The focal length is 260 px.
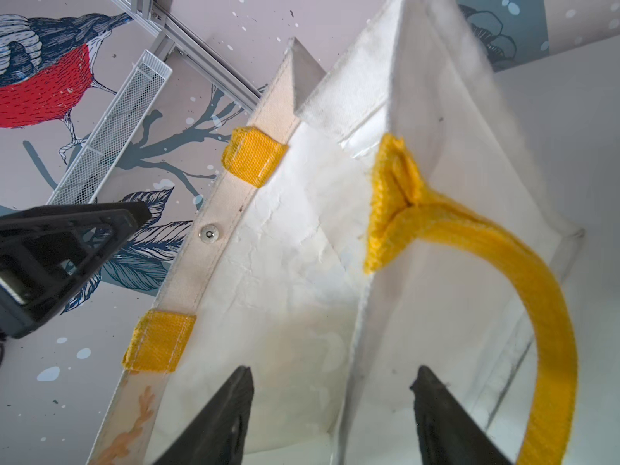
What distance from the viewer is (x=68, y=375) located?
2.051ft

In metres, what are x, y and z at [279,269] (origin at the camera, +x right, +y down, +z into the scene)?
(-0.026, 0.030, 0.236)

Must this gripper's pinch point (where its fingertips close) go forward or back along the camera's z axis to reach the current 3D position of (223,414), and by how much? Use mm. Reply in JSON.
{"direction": "back", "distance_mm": 20}

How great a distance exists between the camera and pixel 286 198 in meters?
0.21

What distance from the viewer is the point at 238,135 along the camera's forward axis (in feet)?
0.59

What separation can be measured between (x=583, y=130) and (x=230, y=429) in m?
0.36

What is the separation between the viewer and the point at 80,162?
1.891 feet

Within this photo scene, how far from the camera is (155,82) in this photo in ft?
2.00

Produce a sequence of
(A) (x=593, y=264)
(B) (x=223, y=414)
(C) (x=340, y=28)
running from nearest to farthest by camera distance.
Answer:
(B) (x=223, y=414), (A) (x=593, y=264), (C) (x=340, y=28)

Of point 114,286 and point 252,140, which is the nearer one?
point 252,140

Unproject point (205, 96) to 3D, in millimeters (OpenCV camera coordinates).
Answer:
(-273, -338, 712)

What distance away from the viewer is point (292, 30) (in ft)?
1.68

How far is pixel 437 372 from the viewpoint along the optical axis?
0.16 m

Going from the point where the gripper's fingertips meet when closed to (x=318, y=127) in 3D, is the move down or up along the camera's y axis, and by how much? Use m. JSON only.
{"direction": "up", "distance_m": 0.111}

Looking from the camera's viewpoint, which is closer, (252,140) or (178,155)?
(252,140)

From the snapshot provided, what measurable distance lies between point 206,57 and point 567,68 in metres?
0.72

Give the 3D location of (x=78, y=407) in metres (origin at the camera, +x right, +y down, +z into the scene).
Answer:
(-0.526, 0.372, 0.640)

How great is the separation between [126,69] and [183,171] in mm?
235

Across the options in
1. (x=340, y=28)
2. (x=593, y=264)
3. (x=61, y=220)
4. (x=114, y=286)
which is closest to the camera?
(x=61, y=220)

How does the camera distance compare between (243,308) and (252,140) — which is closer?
(252,140)

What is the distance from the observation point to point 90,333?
638 mm

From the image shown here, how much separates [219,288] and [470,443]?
197 mm

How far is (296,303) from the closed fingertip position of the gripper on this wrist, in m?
0.16

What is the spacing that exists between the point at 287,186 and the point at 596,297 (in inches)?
9.93

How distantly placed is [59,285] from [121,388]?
77 mm

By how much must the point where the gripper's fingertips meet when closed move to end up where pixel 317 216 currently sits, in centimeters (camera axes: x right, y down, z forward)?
(-0.1, -6.2, 11.9)

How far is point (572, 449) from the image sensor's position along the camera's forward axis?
168mm
